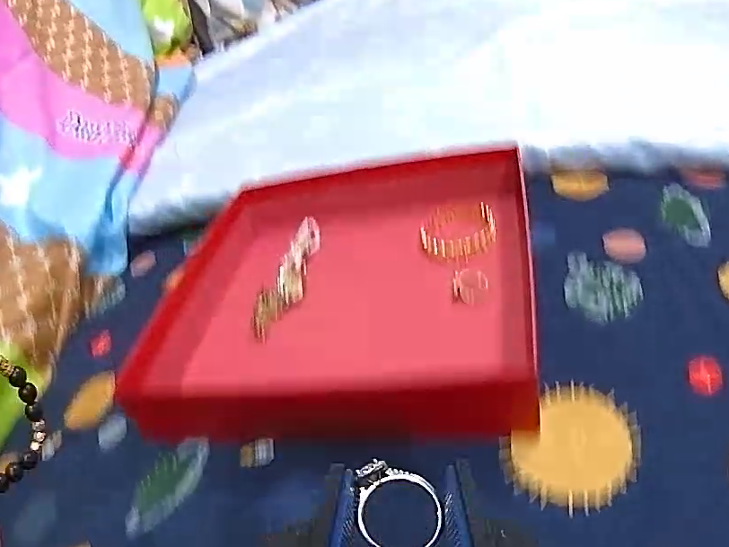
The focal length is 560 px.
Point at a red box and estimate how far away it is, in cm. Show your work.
Position in the image: (379, 352)
Edges: (157, 308), (531, 290)
Span in the image = √((531 − 157)² + (308 − 290)²) = 374 px
Actual span ≈ 25.3 cm
Depth = focal length × actual span ÷ span in the image = 560 × 25.3 ÷ 374 = 37.9 cm
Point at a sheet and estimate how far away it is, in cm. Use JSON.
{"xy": [648, 64], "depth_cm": 53.7}
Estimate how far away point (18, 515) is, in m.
0.310
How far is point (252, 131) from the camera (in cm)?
58.4
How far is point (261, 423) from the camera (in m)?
0.296
